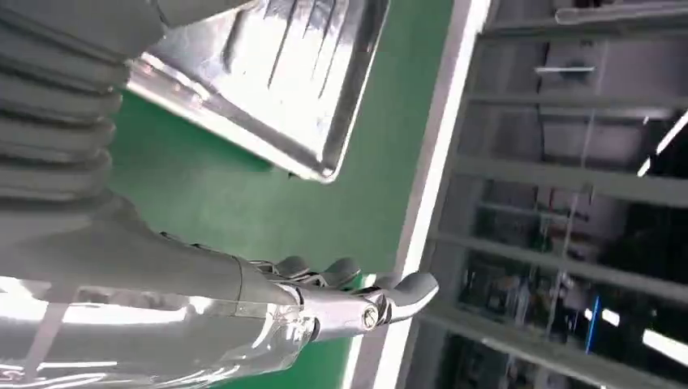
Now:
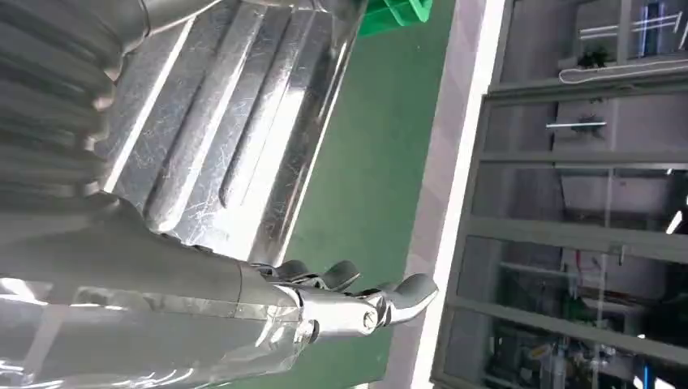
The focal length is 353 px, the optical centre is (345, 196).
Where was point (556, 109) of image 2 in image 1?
[546, 51]
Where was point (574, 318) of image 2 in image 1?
[542, 251]
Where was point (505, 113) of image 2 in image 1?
[497, 52]
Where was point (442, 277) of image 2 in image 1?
[427, 210]
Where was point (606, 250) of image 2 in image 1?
[579, 189]
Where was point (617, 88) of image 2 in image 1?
[610, 31]
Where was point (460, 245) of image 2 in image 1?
[444, 184]
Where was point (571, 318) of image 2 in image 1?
[540, 251]
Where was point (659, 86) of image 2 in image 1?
[651, 30]
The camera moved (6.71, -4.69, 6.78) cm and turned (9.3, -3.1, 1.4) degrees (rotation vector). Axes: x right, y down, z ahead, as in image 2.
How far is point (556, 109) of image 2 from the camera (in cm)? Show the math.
Same point in image 1: (546, 51)
Lens distortion: small
With the camera's turn undone = (546, 51) rotated by (-9.3, 3.1, -1.4) degrees = (558, 106)
Parallax in y = 106 - 109 = -3 px, too small to triangulate
Estimated depth ~ 261.9 cm
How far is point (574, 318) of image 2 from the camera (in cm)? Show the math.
Same point in image 1: (542, 251)
Lens distortion: small
With the camera's turn undone = (542, 251) rotated by (-9.3, 3.1, -1.4) degrees = (579, 309)
Parallax in y = 309 - 318 = -9 px, too small to triangulate
Estimated depth ~ 228.7 cm
